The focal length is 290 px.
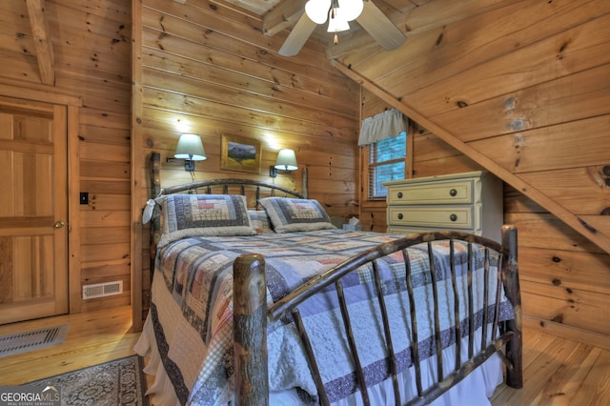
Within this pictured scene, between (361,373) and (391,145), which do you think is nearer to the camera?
(361,373)

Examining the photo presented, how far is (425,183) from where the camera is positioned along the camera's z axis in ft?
8.18

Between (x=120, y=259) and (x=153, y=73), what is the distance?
1.71 meters

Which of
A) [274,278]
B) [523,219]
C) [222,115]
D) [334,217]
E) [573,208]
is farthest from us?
[334,217]

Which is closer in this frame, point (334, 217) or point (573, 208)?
point (573, 208)

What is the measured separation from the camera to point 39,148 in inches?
94.5

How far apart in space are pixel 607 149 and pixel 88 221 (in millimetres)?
3776

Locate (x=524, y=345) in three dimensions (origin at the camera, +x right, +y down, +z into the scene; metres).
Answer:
(1.52, 0.99, 1.98)

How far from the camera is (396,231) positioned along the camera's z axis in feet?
9.17

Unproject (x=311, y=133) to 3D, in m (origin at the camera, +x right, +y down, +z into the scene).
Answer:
(0.07, -0.83, 3.41)

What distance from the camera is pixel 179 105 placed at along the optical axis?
8.39ft

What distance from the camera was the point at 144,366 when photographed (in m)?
1.69

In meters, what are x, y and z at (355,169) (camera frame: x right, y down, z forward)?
(0.68, -0.45, 3.79)

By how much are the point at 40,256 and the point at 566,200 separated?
12.8 ft

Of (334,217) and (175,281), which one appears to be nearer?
(175,281)

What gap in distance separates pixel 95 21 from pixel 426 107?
9.98 feet

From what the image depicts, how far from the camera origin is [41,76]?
2361 millimetres

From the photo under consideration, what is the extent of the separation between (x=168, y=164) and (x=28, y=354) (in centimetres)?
157

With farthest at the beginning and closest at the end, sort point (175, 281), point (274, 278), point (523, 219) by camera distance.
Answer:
1. point (523, 219)
2. point (175, 281)
3. point (274, 278)

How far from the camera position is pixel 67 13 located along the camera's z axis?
8.07 feet

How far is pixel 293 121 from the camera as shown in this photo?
10.7 ft

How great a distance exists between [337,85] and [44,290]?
367 cm

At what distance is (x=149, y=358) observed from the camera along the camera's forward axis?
5.81 feet
